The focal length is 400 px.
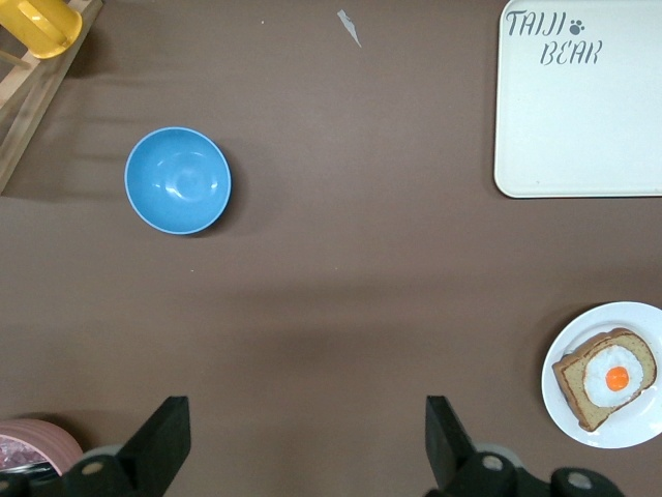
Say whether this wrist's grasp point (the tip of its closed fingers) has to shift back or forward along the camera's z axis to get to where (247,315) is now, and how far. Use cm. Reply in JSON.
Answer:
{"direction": "forward", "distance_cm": 41.6}

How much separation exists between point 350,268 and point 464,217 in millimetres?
177

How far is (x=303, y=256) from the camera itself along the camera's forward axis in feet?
1.87

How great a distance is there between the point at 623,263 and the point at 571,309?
0.321ft

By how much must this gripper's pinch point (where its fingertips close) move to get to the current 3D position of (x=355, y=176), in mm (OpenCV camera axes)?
(39, -168, 392)

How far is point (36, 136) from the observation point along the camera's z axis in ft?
1.79

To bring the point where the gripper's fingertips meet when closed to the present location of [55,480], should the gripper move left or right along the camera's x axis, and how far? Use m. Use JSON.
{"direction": "left", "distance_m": 0.065}

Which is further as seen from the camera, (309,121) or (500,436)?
(500,436)

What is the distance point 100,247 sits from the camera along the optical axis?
566 millimetres

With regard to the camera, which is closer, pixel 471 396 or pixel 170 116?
pixel 170 116

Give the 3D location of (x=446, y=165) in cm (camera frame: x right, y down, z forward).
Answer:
(15.5, -12.2, 55.5)

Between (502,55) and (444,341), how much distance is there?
15.94 inches

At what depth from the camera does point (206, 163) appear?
0.54 metres

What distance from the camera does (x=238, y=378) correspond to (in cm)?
59.2

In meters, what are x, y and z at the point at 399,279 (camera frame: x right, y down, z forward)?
(0.094, 0.037, 0.575)

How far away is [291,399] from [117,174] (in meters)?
0.41

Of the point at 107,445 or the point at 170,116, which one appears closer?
the point at 170,116

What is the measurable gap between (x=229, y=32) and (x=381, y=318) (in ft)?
1.46

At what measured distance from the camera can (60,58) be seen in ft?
1.67

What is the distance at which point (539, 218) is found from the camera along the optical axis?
56.6 cm

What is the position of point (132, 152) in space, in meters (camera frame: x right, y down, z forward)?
(-0.250, -0.125, 0.495)

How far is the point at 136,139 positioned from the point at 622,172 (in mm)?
678

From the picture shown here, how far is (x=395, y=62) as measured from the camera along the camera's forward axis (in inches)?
21.15

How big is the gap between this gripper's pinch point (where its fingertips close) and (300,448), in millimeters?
502

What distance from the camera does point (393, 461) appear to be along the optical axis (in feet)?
2.00
